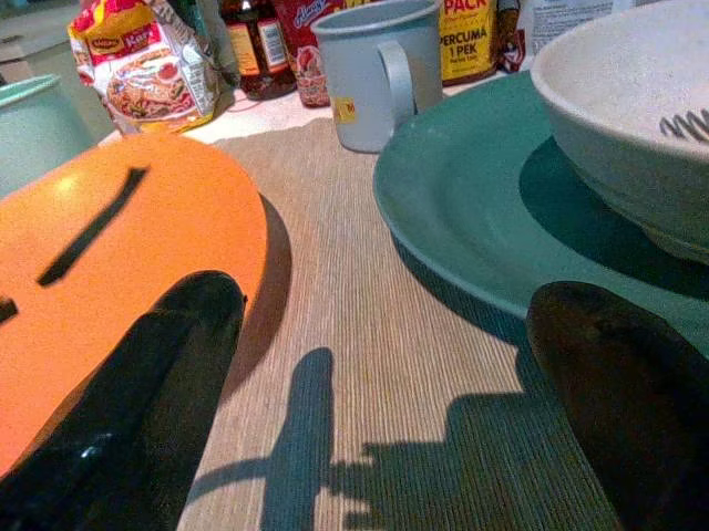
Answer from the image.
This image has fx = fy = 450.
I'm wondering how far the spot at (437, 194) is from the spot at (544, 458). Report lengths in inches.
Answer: Around 4.5 inches
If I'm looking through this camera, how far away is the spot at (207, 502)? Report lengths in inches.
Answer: Around 5.0 inches
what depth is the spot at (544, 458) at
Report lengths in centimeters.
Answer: Around 11.8 centimeters
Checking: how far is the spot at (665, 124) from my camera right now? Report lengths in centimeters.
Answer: Around 18.1 centimeters
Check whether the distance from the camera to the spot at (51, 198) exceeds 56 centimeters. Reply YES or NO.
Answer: NO
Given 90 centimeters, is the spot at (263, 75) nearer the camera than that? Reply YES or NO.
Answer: YES
